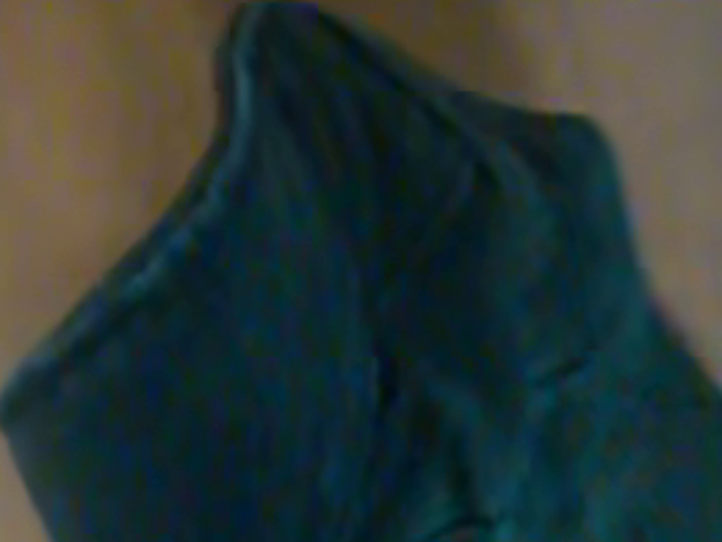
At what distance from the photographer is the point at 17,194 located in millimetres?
291

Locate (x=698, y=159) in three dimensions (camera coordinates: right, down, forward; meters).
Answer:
(0.149, -0.049, 0.431)

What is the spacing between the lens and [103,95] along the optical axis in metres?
0.313

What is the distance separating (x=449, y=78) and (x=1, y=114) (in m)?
0.179

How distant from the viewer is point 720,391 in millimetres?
404

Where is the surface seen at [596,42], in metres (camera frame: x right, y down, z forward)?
(0.101, -0.100, 0.421)

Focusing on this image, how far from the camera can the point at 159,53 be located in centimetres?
32.6

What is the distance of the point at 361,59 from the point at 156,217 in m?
0.107

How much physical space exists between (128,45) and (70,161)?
5.1 centimetres

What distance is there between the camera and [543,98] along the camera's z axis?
40.0cm

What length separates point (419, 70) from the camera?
0.373m

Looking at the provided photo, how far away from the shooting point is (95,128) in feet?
1.013

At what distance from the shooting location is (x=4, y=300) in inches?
11.03

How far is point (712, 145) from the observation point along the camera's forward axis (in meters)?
0.437

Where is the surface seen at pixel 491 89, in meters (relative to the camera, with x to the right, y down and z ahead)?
(0.052, -0.074, 0.388)
